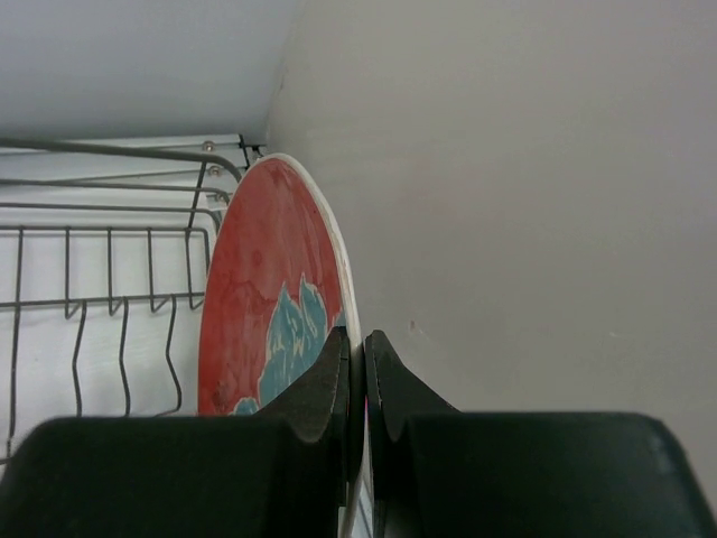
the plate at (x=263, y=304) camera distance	20.6 cm
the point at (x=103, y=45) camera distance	33.8 cm
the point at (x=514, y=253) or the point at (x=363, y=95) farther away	the point at (x=363, y=95)
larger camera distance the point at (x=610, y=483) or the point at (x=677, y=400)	the point at (x=677, y=400)
